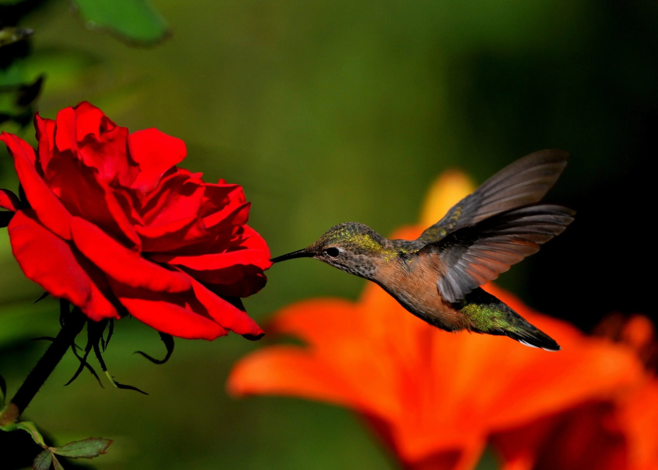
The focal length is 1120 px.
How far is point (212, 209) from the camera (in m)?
0.213
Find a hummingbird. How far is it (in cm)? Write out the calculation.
Pixel: (460, 252)
Edge pixels: (271, 260), (574, 213)
Span in pixels = √((574 − 271)² + (260 − 213)²) = 307 px
True span ≈ 8.1 cm
Distance = focal length × true span ÷ span in pixels = 1120 × 8.1 ÷ 307 = 29.6 cm
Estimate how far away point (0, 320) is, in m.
0.261
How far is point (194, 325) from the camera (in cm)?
19.7
